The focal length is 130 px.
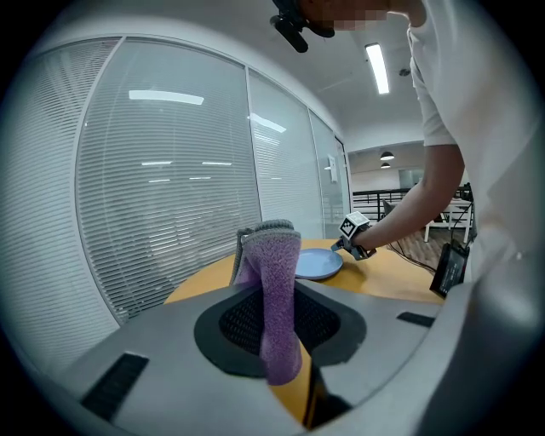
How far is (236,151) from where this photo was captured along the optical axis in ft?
2.700

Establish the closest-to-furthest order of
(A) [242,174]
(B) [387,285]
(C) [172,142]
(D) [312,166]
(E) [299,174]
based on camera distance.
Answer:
(B) [387,285], (C) [172,142], (A) [242,174], (E) [299,174], (D) [312,166]

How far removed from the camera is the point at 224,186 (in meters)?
0.775

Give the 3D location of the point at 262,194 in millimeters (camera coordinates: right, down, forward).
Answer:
(-97, -166, 994)

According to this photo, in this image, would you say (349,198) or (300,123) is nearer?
(300,123)

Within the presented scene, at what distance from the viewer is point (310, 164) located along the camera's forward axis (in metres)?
1.548

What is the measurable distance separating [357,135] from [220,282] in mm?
4070

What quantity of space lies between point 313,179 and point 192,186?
1400 millimetres

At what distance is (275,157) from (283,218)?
0.558 metres

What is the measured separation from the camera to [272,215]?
42.28 inches

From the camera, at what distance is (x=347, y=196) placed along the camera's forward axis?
3.006 meters

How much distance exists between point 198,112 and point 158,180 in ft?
1.600

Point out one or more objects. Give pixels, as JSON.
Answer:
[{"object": "cloth", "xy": [275, 289]}, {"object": "plate", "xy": [318, 263]}]

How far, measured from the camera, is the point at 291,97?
1.291 metres

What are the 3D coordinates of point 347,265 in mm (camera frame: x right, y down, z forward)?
(291, 199, 459)

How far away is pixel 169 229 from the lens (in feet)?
1.786

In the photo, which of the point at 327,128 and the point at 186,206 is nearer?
the point at 186,206

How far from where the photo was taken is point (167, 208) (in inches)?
21.25
